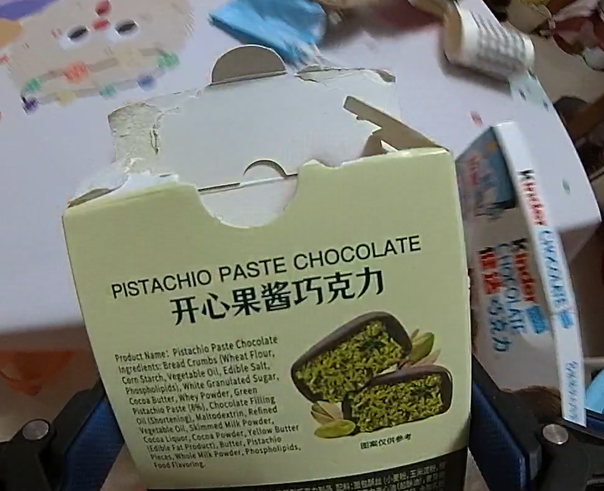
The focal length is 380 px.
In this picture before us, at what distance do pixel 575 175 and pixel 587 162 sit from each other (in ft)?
3.970

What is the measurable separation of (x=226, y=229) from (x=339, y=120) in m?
0.035

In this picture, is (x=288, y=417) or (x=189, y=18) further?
(x=189, y=18)

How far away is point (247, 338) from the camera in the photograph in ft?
0.248

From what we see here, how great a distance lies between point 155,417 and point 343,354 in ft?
0.148

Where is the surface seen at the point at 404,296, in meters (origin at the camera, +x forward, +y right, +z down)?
(0.076, 0.021, 0.010)

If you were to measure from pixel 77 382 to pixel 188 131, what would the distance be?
2.769 ft

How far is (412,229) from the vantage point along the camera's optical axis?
0.246 ft

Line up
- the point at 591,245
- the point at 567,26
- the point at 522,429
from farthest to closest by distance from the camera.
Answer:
the point at 591,245, the point at 567,26, the point at 522,429

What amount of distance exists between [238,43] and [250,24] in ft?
0.061

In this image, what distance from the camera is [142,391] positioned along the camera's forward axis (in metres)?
0.076

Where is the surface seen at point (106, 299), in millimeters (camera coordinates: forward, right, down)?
(73, -41, 11)

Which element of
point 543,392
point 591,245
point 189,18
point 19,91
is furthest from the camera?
point 591,245

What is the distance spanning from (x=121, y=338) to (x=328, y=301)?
0.045 meters

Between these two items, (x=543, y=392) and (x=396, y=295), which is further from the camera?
(x=543, y=392)

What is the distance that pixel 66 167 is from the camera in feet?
0.678

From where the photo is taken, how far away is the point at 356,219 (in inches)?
2.92

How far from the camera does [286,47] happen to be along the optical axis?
25.8 cm

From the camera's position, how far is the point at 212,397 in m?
0.076

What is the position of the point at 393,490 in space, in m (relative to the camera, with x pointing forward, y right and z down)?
(0.080, 0.023, 0.062)

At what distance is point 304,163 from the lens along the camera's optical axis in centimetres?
7.4

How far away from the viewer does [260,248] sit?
0.074 m

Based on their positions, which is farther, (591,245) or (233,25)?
(591,245)
